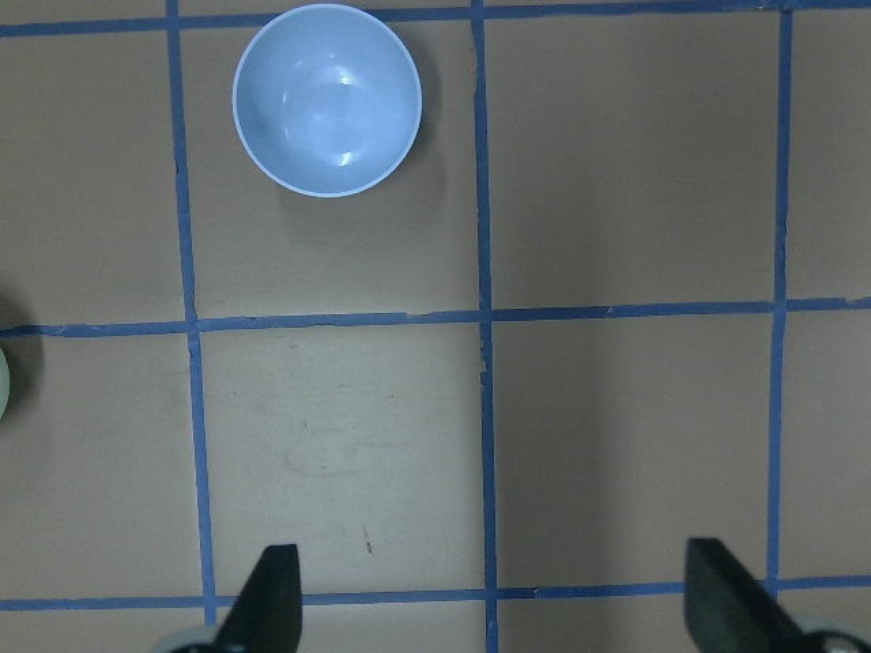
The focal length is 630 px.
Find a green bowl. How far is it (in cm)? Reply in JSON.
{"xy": [4, 382], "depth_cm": 50.6}
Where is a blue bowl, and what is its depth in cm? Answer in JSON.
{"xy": [328, 99], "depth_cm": 49.8}
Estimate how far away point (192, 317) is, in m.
0.524
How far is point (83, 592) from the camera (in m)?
0.546
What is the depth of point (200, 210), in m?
0.516
